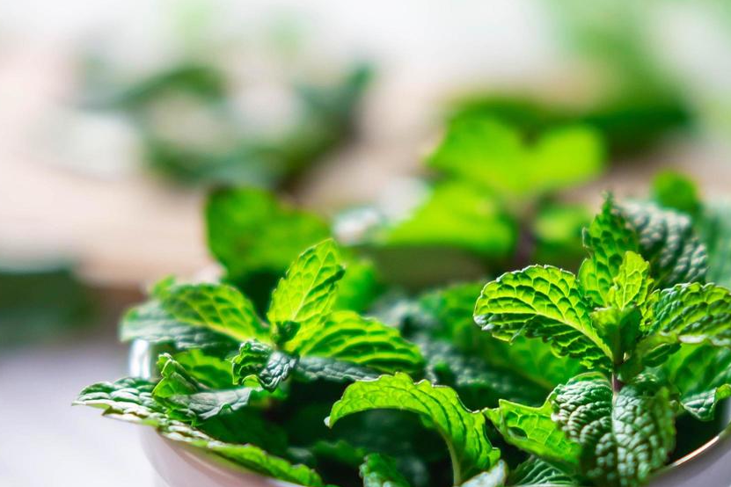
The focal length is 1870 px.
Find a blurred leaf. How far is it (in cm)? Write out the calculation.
Location: (258, 230)
Edges: (205, 222), (327, 236)
Size in pixels = sqrt((327 - 205)^2 + (236 - 222)^2) = 123 px
True size: about 2.1 cm
Distance = focal length * true size / size in pixels = 1870 * 2.1 / 123 = 31.9 cm
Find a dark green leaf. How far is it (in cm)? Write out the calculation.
Location: (431, 411)
Edges: (352, 384), (498, 450)
Size in pixels = sqrt((498 - 352)^2 + (450 - 384)^2) = 160 px
True size: about 2.3 cm
Distance = focal length * true size / size in pixels = 1870 * 2.3 / 160 = 26.9 cm
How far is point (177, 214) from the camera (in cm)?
44.2
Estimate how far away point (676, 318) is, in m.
0.27
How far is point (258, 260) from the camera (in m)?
0.31
